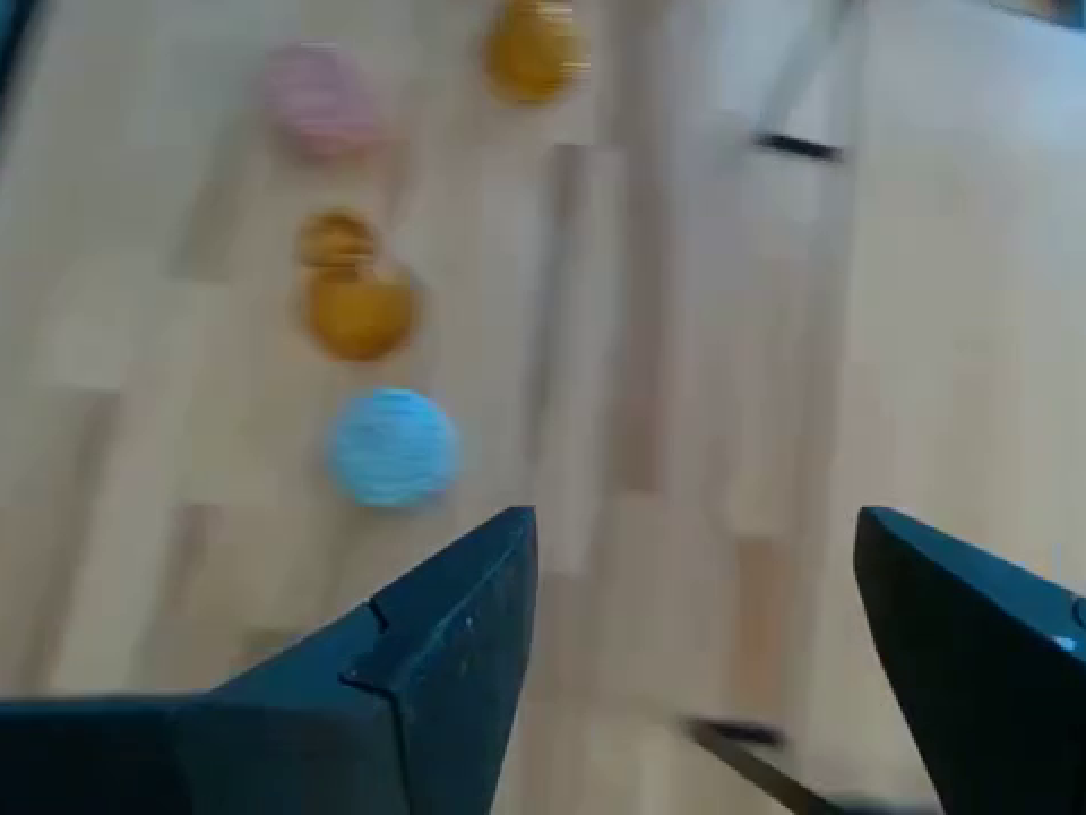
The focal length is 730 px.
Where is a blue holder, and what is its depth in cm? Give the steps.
Pixel: (392, 444)
Edge pixels: (324, 449), (458, 449)
Apparent size = 458 − 324 = 134 px
Actual size ≈ 6.7 cm
Depth = focal length × actual size ÷ apparent size = 730 × 6.7 ÷ 134 = 36.5 cm
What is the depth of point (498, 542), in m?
0.091
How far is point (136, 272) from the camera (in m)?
0.417
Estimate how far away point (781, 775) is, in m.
0.417
